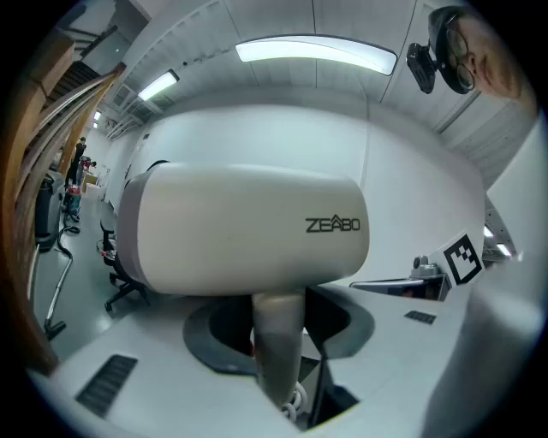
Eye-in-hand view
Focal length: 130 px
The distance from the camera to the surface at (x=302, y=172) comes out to 3.1 in.
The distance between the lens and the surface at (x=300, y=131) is 39.5 in.
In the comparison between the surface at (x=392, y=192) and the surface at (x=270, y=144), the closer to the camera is the surface at (x=392, y=192).
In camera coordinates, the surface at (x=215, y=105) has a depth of 52.8 in.
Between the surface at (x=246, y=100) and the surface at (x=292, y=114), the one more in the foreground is the surface at (x=292, y=114).
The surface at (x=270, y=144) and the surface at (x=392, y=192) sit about 42.0 in from each other.
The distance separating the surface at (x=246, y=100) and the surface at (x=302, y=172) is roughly 72.3 in.
